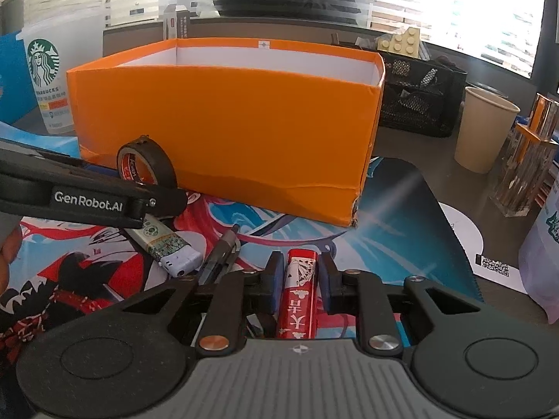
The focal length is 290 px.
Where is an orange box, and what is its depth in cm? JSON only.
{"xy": [232, 127], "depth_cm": 18.5}
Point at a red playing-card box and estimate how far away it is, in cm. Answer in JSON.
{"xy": [299, 305], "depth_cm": 11.5}
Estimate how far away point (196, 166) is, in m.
0.211
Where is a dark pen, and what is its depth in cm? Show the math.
Location: (220, 258)
Endpoints: (211, 251), (233, 265)
Apparent span = sqrt((233 - 211)**2 + (265 - 251)**2) = 26 px
True span ~ 1.6 cm
Distance = focal length * true span / apparent span = 290 * 1.6 / 26 = 17.8 cm
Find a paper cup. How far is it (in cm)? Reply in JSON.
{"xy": [483, 127], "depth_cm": 28.5}
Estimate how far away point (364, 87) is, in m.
0.153
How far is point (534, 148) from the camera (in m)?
0.207
